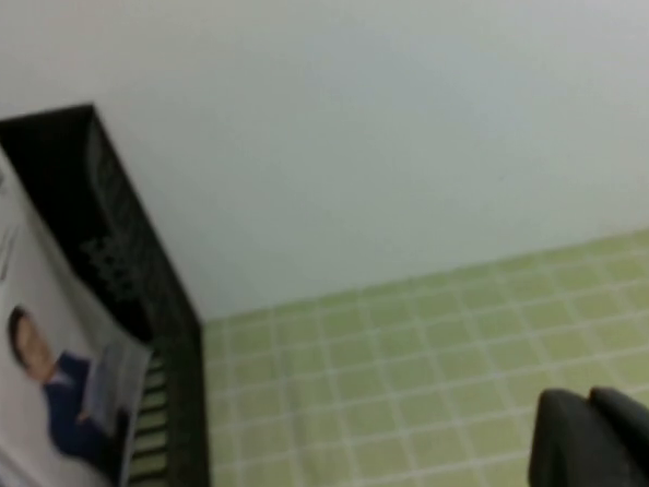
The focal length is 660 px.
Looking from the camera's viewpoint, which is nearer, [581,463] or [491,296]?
[581,463]

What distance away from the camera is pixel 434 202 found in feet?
2.08

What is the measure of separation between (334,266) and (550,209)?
0.733ft

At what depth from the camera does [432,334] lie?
0.64 m

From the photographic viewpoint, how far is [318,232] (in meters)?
0.63

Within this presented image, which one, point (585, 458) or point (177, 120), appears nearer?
point (585, 458)

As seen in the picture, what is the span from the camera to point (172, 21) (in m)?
0.47

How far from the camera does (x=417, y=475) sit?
0.53 meters

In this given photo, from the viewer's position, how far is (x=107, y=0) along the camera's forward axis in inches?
17.78

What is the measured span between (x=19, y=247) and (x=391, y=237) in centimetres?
34.1

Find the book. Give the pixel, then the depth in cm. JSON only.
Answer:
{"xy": [49, 342], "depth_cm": 46.9}

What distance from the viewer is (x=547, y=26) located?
0.53 metres

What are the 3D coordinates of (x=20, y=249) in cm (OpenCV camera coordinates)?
(-21.1, 0.4, 45.9)

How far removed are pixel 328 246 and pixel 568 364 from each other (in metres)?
0.24

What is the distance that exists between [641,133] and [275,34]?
1.186ft

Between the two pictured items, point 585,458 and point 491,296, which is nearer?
point 585,458

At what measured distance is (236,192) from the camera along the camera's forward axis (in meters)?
0.58

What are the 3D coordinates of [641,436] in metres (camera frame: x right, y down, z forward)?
(0.045, 0.028, 0.095)
